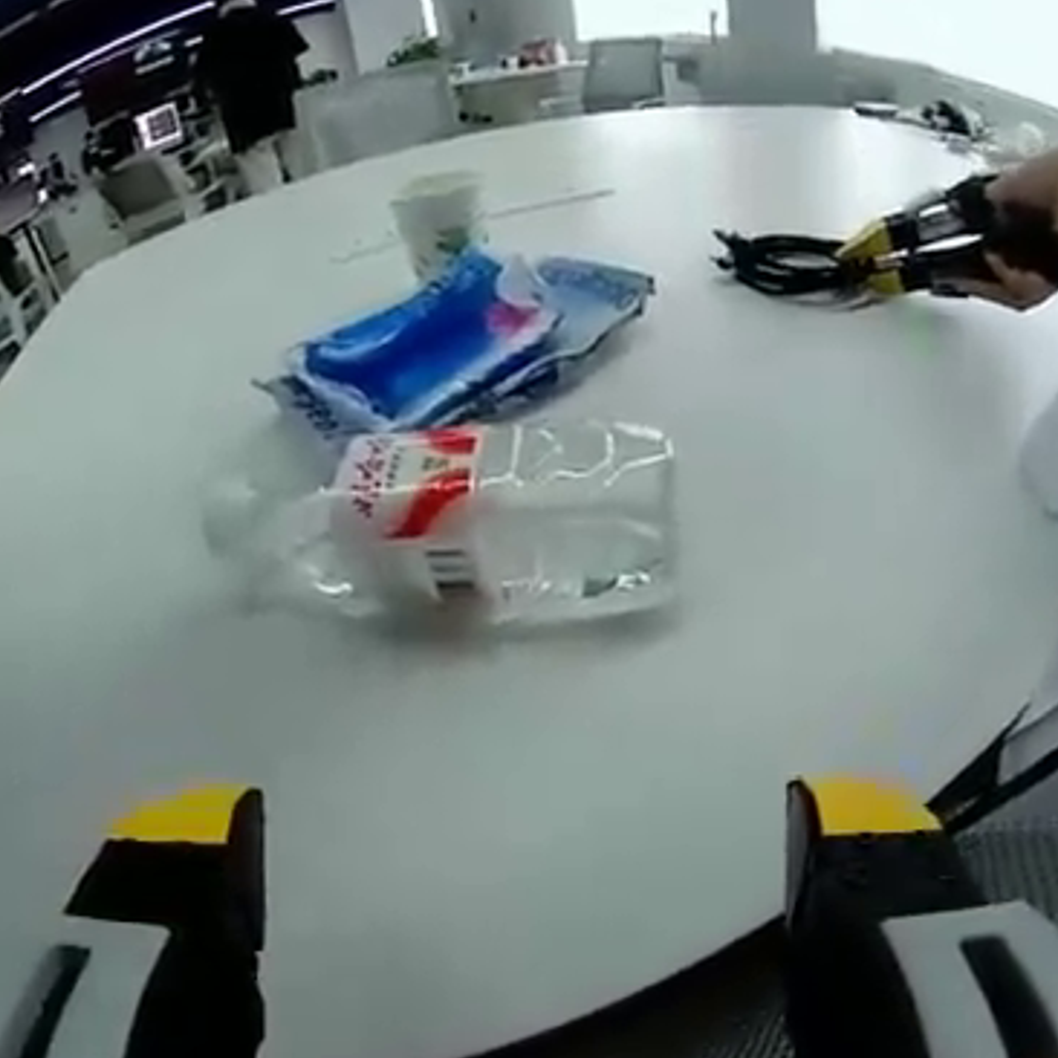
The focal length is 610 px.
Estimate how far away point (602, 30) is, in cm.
324.4
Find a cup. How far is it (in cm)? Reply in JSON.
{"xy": [437, 209], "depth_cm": 35.5}
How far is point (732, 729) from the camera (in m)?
0.170
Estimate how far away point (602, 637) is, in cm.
20.0
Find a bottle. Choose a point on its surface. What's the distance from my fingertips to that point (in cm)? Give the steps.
Where the fingertips would meet: at (512, 757), depth ≈ 12.4 cm
Bottle: at (527, 521), depth ≈ 18.6 cm
Ahead = object depth - fingertip depth = 18.6 - 12.4 = 6.2 cm
Right of the fingertips ≈ 0.3 cm
Down from the fingertips ≈ -5.1 cm
Distance = √(ahead² + right² + down²) = √(6.2² + 0.3² + (-5.1)²) = 8.0 cm
